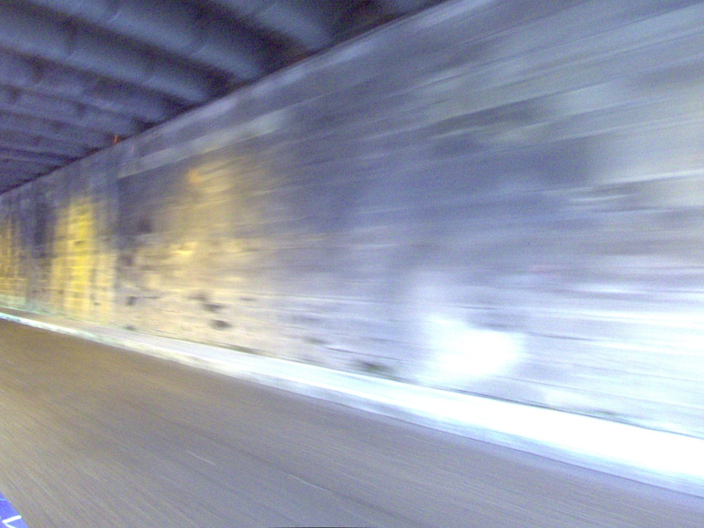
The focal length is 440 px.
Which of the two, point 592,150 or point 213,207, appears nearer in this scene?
point 592,150

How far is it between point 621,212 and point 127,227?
909 centimetres

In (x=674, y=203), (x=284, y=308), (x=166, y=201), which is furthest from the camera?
(x=166, y=201)

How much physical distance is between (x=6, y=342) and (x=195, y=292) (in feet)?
15.9

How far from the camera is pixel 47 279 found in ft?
41.7

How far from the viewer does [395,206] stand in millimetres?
5095

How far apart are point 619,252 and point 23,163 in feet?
51.9

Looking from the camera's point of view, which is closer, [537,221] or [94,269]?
[537,221]

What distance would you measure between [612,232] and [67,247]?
12795mm

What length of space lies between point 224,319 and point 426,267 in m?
3.76

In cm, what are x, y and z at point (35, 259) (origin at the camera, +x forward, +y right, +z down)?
(1346, -1016, -13)

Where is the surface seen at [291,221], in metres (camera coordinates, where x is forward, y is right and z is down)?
(6.16, -0.87, -0.58)

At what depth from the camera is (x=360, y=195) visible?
18.0ft

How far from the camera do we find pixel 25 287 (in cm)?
1411

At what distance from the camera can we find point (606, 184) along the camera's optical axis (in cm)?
381

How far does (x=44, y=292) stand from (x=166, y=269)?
294 inches

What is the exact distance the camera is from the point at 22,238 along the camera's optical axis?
14491 mm

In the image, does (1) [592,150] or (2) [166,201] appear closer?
(1) [592,150]

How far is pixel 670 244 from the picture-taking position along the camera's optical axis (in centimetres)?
358

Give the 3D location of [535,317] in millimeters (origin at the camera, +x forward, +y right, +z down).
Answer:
(4137, 1672, 473)

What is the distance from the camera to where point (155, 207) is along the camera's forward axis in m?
8.64

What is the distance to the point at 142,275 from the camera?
8.94m

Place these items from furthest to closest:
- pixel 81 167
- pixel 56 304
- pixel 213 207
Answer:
1. pixel 56 304
2. pixel 81 167
3. pixel 213 207
